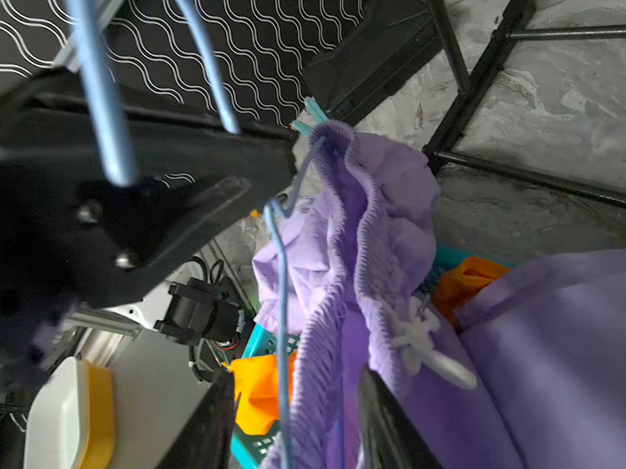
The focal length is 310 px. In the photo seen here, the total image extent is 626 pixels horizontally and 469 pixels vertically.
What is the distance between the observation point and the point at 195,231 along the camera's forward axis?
109 millimetres

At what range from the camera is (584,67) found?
0.385 metres

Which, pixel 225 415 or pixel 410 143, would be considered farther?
pixel 410 143

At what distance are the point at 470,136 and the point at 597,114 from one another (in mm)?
130

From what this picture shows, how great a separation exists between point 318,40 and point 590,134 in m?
0.585

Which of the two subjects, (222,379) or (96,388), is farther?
(96,388)

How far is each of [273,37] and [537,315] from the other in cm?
69.0

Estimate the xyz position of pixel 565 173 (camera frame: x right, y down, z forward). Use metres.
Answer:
(0.280, -0.065, 0.354)

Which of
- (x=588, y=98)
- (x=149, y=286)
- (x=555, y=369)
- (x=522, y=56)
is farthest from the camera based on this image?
(x=522, y=56)

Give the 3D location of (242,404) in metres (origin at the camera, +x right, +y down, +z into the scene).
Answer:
(-0.077, 0.168, 0.338)

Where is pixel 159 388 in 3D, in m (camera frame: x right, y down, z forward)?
(-0.310, 0.286, 0.626)

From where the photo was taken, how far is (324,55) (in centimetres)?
62.7

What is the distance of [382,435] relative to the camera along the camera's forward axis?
81 millimetres

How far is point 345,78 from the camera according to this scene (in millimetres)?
561

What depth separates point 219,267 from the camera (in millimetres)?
656

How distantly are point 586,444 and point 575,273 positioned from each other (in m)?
0.087

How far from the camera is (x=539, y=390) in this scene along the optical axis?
0.199 metres

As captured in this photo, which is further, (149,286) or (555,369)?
(555,369)

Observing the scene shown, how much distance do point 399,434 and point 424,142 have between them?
0.468 m

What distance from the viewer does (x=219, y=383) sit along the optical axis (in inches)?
3.49

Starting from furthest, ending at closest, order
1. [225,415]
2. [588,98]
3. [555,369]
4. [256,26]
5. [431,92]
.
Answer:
[256,26] > [431,92] > [588,98] > [555,369] > [225,415]

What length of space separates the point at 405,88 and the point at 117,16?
523 mm

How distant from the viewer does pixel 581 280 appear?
199mm
